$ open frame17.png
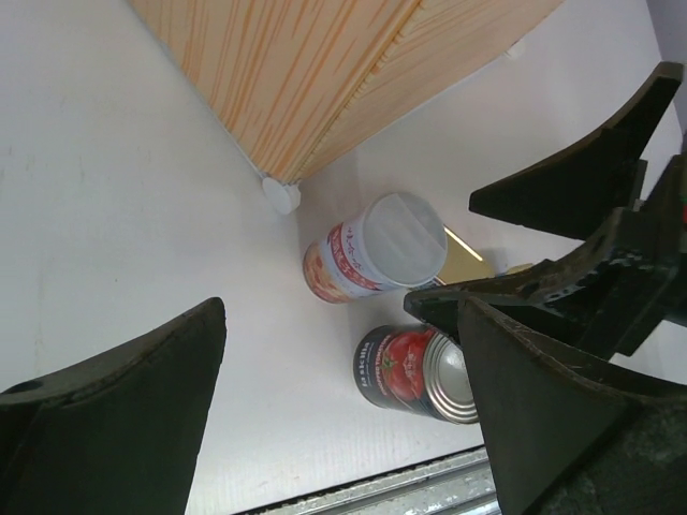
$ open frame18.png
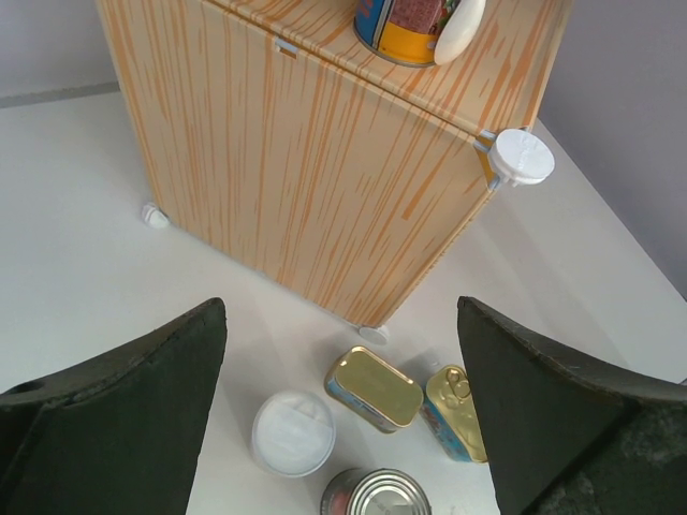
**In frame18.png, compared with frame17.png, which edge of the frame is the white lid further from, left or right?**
right

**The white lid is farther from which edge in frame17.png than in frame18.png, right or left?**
left

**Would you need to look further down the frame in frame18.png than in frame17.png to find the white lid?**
yes

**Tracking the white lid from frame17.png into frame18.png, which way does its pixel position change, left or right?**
left

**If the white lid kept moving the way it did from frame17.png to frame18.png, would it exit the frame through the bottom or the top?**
the bottom

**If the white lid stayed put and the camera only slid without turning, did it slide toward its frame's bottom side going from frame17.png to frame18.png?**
no

